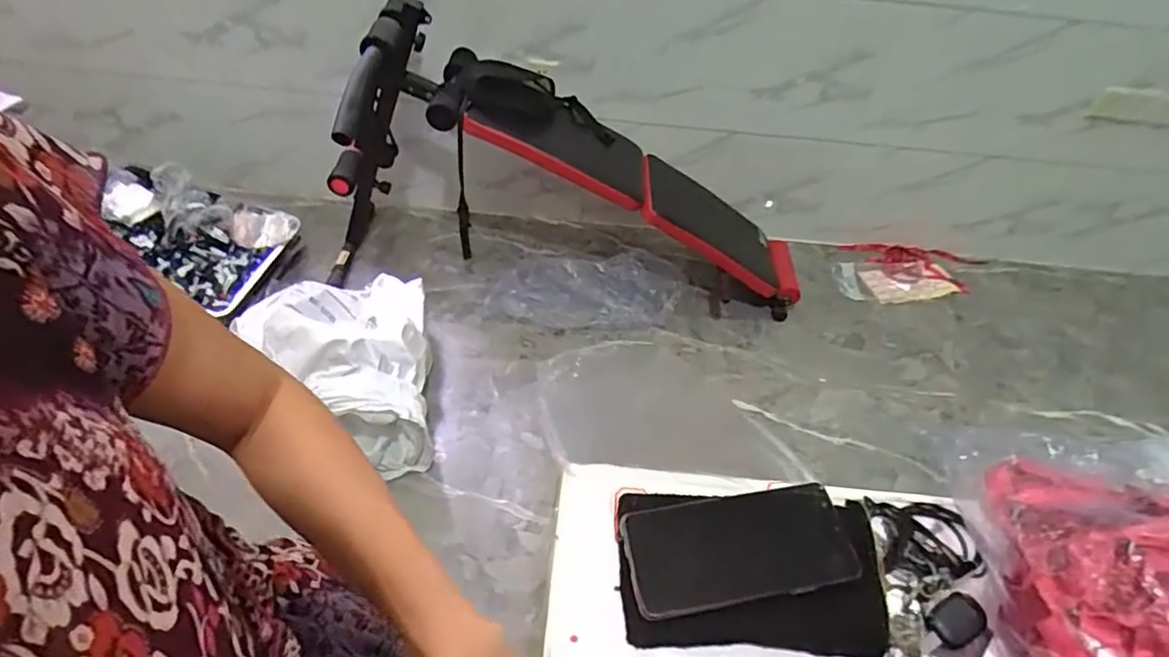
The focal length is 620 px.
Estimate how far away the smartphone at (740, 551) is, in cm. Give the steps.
Opposite edges: (630, 575), (846, 533)
True size across the line of sight ≈ 16.7 cm
Size in the image = sqrt((846 - 630)^2 + (575 - 533)^2) = 220 px
Distance from the camera = focal length * true size / size in the image = 620 * 16.7 / 220 = 47.1 cm
